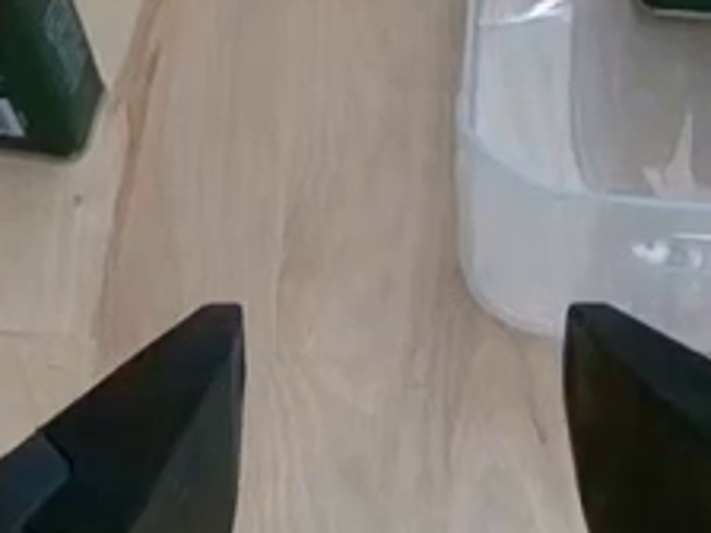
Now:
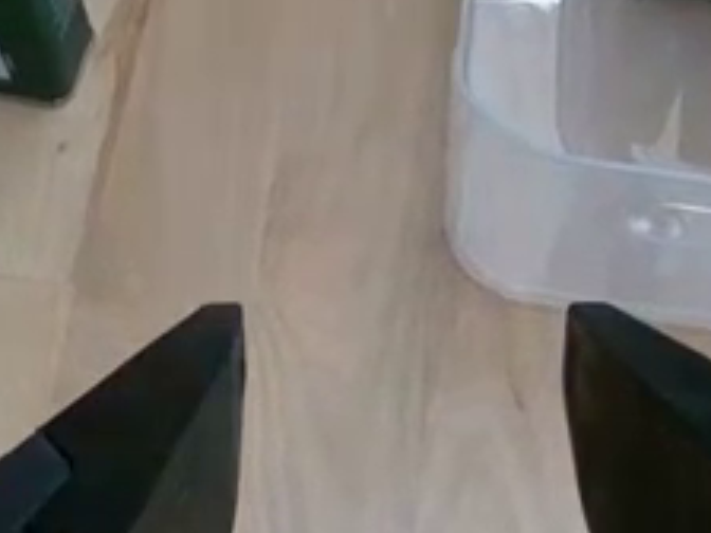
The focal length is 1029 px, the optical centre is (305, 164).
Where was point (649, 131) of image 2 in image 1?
[659, 157]
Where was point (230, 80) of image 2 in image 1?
[240, 127]
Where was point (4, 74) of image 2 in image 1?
[18, 132]
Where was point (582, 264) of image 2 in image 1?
[596, 295]
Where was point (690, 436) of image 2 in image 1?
on the gripper
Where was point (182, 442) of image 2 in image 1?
on the gripper
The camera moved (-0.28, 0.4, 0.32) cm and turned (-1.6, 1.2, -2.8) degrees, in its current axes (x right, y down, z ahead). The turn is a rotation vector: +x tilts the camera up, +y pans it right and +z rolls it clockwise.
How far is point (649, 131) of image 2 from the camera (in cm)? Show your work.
In image 1: (659, 157)
Lens distortion: small
Without the rotation = (659, 157) rotated by (1.6, -1.2, 2.8) degrees = (636, 145)
Shift in y = 145 - 131 = 14 px
Pixels from centre = 145 - 164 = -19 px
Depth = (focal length × move down - pixels from centre × move ahead) / shift = (1029 × 0.4 - (-19) × 0.32) / 14 = (411.6 - (-6.08)) / 14 = 417.68 / 14 = 29.8 cm
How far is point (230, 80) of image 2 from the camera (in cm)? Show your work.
In image 1: (240, 127)
Lens distortion: small
Without the rotation = (240, 127) rotated by (1.6, -1.2, 2.8) degrees = (221, 94)
Shift in y = 94 - 80 = 14 px
Pixels from centre = 94 - 164 = -70 px
Depth = (focal length × move down - pixels from centre × move ahead) / shift = (1029 × 0.4 - (-70) × 0.32) / 14 = (411.6 - (-22.4)) / 14 = 434 / 14 = 31.0 cm
